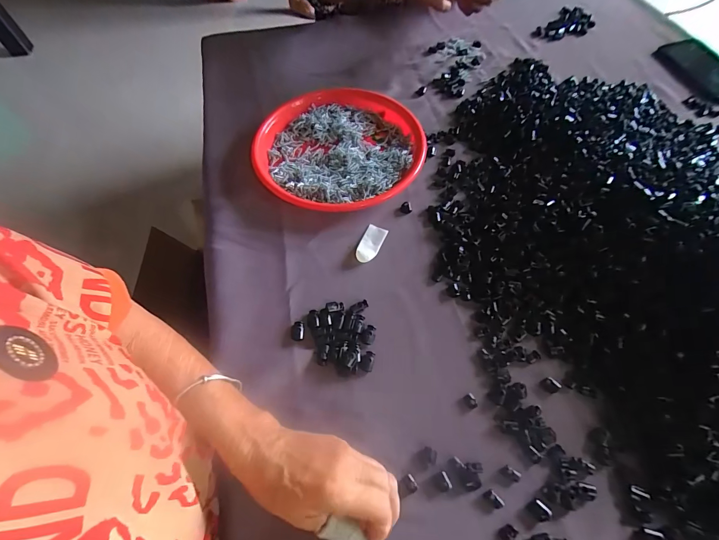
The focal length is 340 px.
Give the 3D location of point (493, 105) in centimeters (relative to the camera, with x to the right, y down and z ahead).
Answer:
(20.5, -25.3, 52.1)

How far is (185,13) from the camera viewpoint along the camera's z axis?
74.62 inches

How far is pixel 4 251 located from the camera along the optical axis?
20.3cm

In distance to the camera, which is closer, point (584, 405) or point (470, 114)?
point (584, 405)

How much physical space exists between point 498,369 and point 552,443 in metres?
0.08

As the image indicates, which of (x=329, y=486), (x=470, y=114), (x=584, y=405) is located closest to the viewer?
(x=329, y=486)

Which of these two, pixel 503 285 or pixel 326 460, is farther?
pixel 503 285

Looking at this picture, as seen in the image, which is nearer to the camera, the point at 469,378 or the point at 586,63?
the point at 469,378

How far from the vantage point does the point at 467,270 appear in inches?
15.68

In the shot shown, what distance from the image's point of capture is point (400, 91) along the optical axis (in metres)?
0.57

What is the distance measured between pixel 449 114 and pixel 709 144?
36.5 cm

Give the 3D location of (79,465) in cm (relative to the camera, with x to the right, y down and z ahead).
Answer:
(-15.2, 10.7, 18.5)

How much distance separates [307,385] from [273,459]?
9.2 cm

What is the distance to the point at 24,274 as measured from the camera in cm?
21.1

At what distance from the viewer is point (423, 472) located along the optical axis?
12.08 inches

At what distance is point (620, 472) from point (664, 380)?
93 mm

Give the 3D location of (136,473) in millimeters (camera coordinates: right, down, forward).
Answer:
(-139, 127, 212)

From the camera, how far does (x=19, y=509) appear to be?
155 mm

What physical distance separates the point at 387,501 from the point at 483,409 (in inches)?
5.18

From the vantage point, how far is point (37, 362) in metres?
0.19

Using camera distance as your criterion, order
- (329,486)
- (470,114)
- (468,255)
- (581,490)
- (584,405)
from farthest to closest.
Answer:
(470,114)
(468,255)
(584,405)
(581,490)
(329,486)

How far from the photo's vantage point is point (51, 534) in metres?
0.16

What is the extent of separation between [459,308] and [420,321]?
49mm
